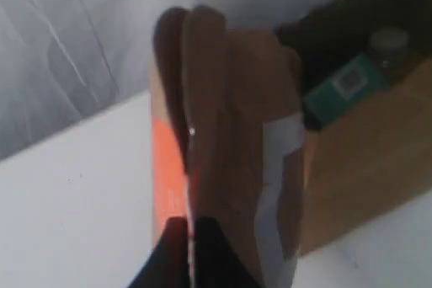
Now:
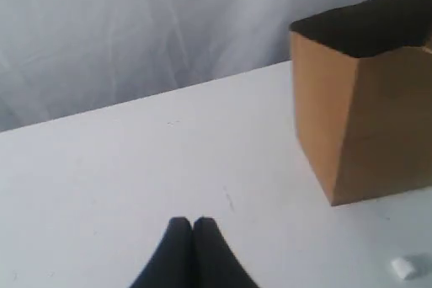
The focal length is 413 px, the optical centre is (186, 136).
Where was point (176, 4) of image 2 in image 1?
[48, 13]
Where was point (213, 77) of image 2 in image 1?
[119, 88]
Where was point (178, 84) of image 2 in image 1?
[78, 109]
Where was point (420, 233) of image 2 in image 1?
[397, 276]
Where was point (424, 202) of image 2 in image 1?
[394, 232]
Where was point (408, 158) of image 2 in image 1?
[376, 199]
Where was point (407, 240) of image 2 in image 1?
out of view
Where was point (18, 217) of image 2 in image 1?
out of view
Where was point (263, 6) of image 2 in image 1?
out of view
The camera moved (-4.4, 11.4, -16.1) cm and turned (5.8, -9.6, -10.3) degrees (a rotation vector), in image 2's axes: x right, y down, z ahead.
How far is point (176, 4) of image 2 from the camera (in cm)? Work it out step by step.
Match in image 1: (48, 13)
Lens distortion: small
Without the rotation = (48, 13) rotated by (-5.8, 9.6, 10.3) degrees = (142, 46)
Disparity in y = 46 - 4 = 42 px
Pixels from centre = 46 - 136 = -90 px
Depth = (focal length × move down - pixels from centre × move ahead) / disparity = (413 × 11.4 - (-90) × (-16.1)) / 42 = (4708.2 - 1449) / 42 = 3259.2 / 42 = 77.6 cm
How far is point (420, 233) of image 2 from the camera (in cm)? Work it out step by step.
Match in image 1: (397, 276)
Lens distortion: small
Without the rotation = (397, 276) rotated by (-5.8, 9.6, 10.3) degrees = (468, 391)
Disparity in y = 391 - 233 = 158 px
Pixels from centre = 391 - 136 = 255 px
Depth = (focal length × move down - pixels from centre × move ahead) / disparity = (413 × 11.4 - 255 × (-16.1)) / 158 = (4708.2 - (-4105.5)) / 158 = 8813.7 / 158 = 55.8 cm
